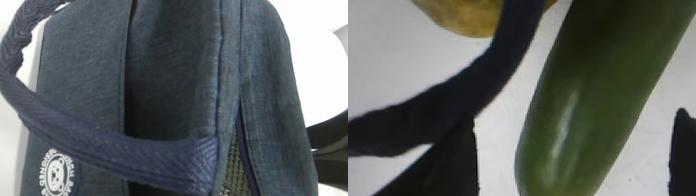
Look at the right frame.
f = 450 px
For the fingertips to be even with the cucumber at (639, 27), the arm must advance 5 cm.
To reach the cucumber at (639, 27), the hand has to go right.
